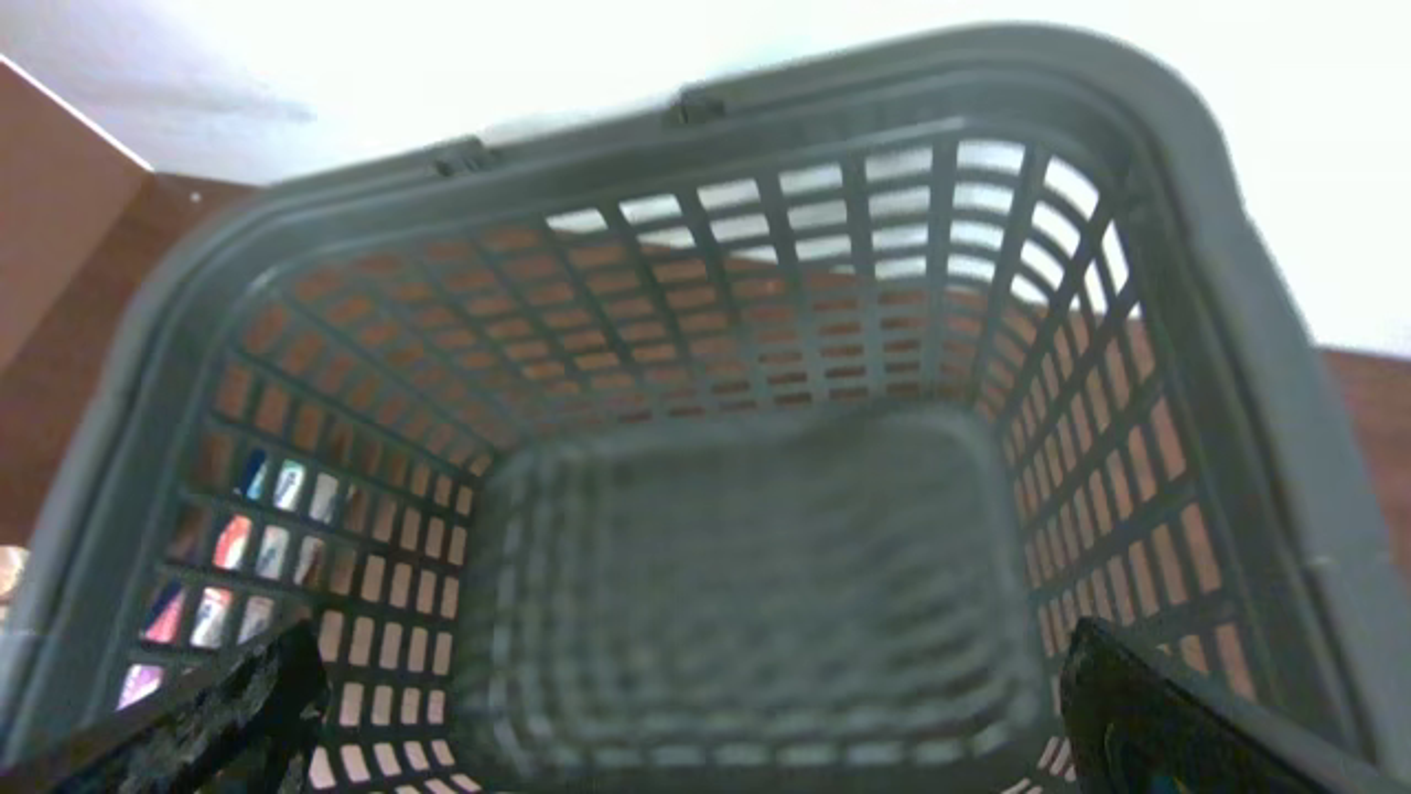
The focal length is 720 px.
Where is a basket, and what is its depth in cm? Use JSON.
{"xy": [693, 409], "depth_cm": 48.9}
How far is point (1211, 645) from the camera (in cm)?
20.8
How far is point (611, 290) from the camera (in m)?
0.38
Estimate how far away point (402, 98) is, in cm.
55.7
